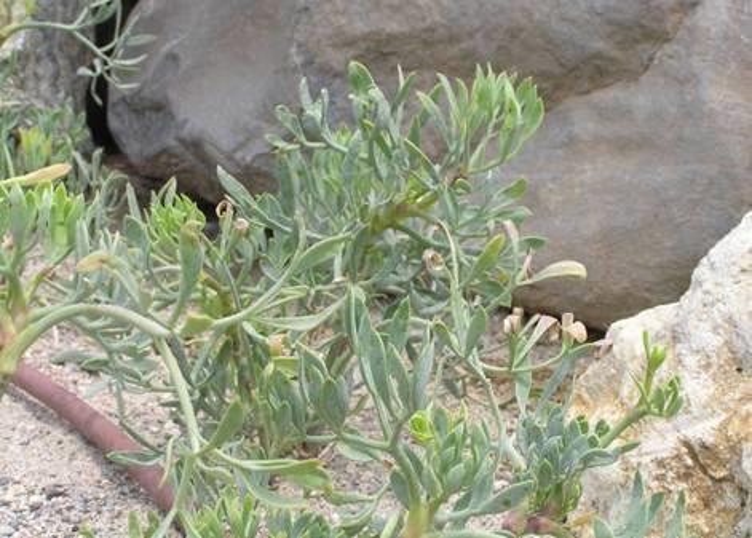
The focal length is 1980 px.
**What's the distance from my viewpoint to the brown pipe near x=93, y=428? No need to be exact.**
about 112 cm

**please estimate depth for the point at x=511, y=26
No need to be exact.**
about 132 cm

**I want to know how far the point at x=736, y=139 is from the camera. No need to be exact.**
about 128 cm

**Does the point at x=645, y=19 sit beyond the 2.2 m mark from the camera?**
no

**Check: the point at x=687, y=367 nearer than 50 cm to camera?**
no

